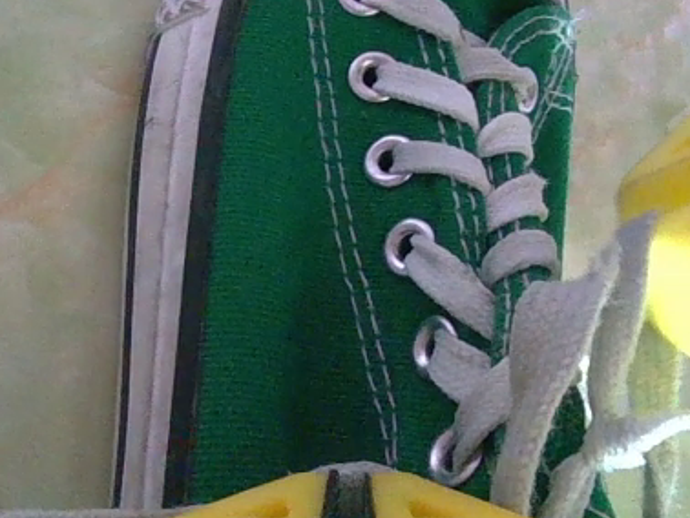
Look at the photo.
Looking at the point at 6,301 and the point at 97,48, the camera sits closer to the point at 6,301.
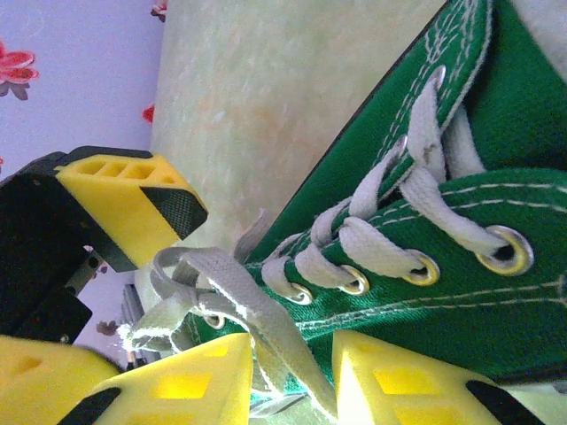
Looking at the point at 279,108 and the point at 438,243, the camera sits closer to the point at 438,243.
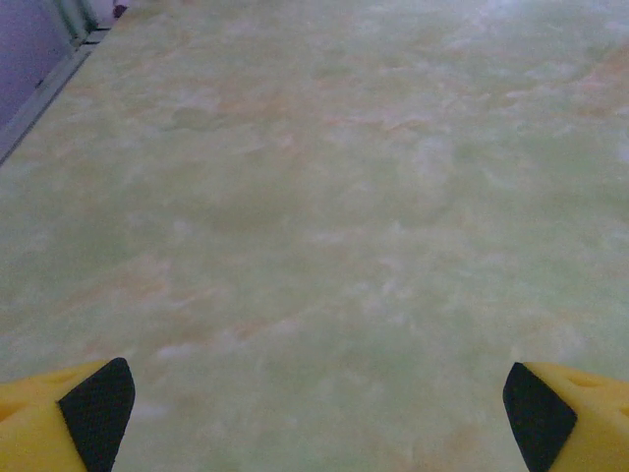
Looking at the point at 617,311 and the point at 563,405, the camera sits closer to the point at 563,405.
